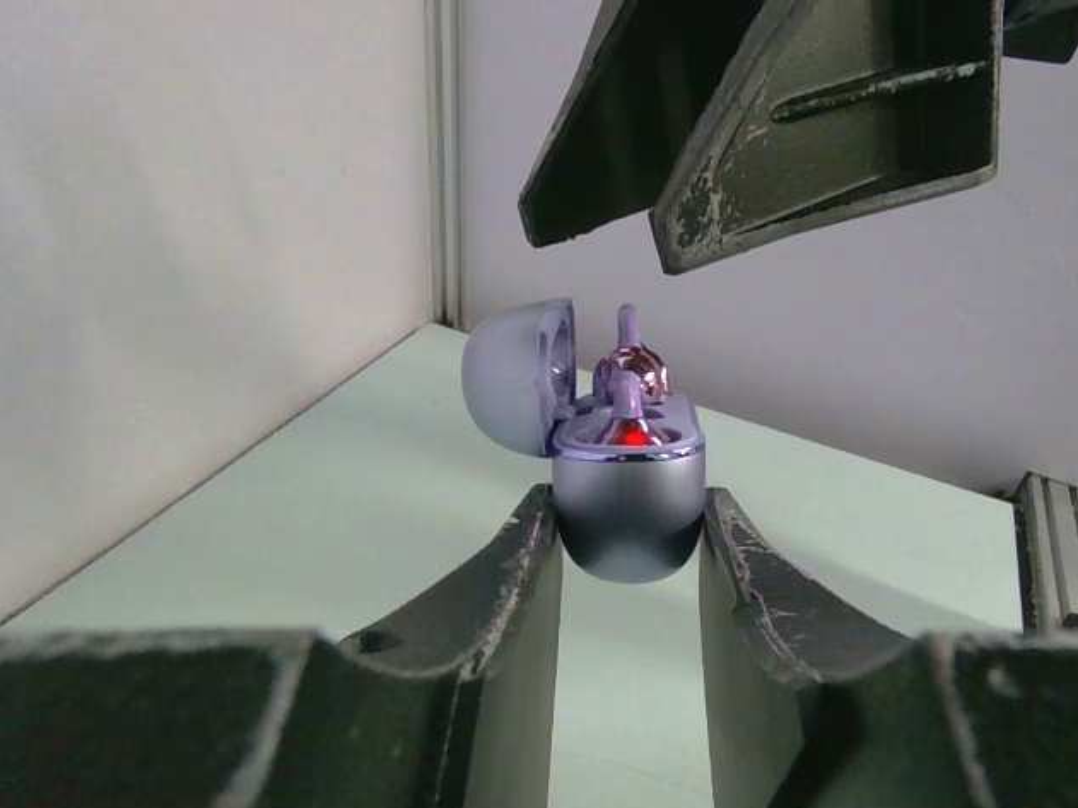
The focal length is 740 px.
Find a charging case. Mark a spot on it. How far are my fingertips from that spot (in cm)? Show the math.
Where the fingertips would meet: at (637, 505), depth ~ 14.9 cm
Charging case: at (627, 487), depth ~ 12.1 cm
Ahead = object depth - fingertip depth = 12.1 - 14.9 = -2.8 cm
Right of the fingertips ~ -0.1 cm
Down from the fingertips ~ -0.6 cm
Total distance = sqrt(ahead**2 + right**2 + down**2) = sqrt((-2.8)**2 + (-0.1)**2 + (-0.6)**2) = 2.9 cm
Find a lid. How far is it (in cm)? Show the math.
Location: (516, 366)
Edges: (518, 308), (518, 451)
Apparent span = 451 - 308 = 143 px
Real span ~ 2.5 cm
Depth = focal length * real span / apparent span = 740 * 2.5 / 143 = 12.9 cm
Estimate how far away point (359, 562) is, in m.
0.59
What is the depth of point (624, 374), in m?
0.13
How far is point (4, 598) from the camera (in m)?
0.51
